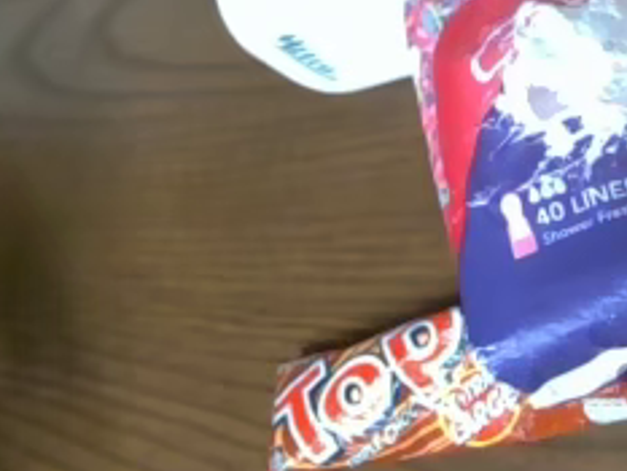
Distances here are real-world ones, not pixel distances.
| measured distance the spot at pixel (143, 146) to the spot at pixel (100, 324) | 0.090 m. |
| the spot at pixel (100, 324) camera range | 0.455 m. |
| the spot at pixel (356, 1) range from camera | 0.286 m. |
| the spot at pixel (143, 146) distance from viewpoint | 0.453 m. |
